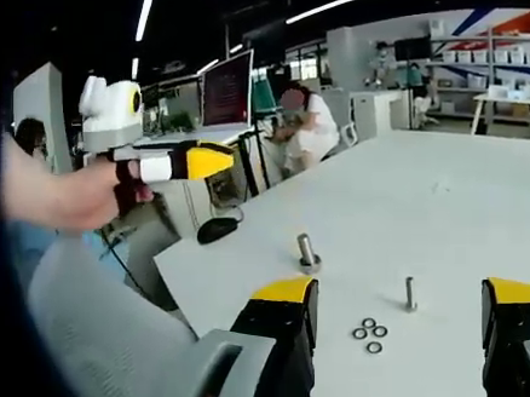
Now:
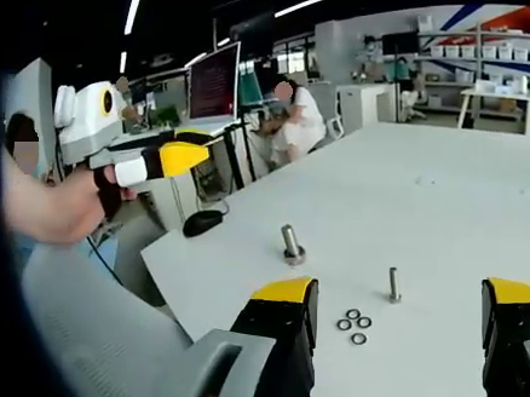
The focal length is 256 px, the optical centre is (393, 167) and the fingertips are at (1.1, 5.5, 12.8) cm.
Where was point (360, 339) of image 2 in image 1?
[376, 348]
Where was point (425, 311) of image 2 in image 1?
[439, 320]
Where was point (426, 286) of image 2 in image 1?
[441, 294]
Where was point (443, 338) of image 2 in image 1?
[457, 346]
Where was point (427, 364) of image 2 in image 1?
[441, 373]
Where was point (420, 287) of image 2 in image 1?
[436, 296]
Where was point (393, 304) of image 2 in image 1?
[409, 313]
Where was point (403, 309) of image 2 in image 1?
[419, 318]
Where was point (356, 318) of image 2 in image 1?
[372, 327]
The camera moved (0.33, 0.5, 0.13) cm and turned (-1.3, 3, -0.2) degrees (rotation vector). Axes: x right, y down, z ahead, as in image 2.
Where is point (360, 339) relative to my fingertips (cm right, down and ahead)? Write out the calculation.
Same point in image 1: (376, 348)
Lens distortion: too large to triangulate
Depth ≈ 25.8 cm
Right of the camera ≈ -4.0 cm
Down from the camera ≈ 21.0 cm
Offset = (right, down, depth) - fingertips = (-4.0, 21.0, 25.8) - (1.1, 5.5, 12.8) = (-5.1, 15.5, 13.0) cm
Between the fingers? no
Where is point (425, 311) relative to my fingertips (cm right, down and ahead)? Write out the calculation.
Same point in image 1: (439, 320)
Lens distortion: too large to triangulate
Depth ≈ 29.7 cm
Right of the camera ≈ 4.2 cm
Down from the camera ≈ 19.0 cm
Offset = (right, down, depth) - fingertips = (4.2, 19.0, 29.7) - (1.1, 5.5, 12.8) = (3.1, 13.5, 16.9) cm
Between the fingers? no
